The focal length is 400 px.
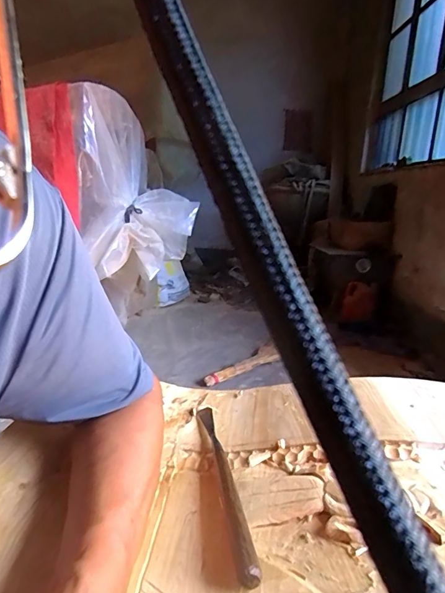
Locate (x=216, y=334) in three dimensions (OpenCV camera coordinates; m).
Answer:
(-0.036, 0.235, 2.405)

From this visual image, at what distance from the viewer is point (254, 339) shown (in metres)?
2.299

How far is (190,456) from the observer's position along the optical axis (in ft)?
1.410

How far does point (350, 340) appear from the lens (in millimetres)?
2328

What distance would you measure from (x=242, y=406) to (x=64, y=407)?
0.255 metres

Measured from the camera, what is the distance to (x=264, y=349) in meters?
1.980

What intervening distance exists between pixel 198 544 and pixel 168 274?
2.603 m

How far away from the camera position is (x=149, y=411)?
37.3cm

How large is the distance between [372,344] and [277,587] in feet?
6.756

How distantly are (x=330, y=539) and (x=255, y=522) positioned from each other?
0.205 feet

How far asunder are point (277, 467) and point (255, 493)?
0.141ft

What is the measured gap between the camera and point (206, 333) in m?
2.438

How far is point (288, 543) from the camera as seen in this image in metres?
0.307

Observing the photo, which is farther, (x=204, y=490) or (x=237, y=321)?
(x=237, y=321)

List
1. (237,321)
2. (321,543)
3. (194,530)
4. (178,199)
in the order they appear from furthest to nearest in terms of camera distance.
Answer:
(237,321), (178,199), (194,530), (321,543)

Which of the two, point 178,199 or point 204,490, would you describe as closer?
point 204,490

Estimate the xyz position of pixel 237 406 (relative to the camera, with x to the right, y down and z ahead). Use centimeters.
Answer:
(2.0, 14.6, 52.5)

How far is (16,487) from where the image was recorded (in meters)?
0.349

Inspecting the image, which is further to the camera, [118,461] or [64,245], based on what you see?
[118,461]

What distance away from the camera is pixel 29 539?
0.309 m

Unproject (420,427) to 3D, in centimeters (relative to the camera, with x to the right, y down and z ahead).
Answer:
(21.0, 13.9, 41.5)

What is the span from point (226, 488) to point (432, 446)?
0.210 metres

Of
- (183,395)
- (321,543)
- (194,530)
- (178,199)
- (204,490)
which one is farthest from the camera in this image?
(178,199)
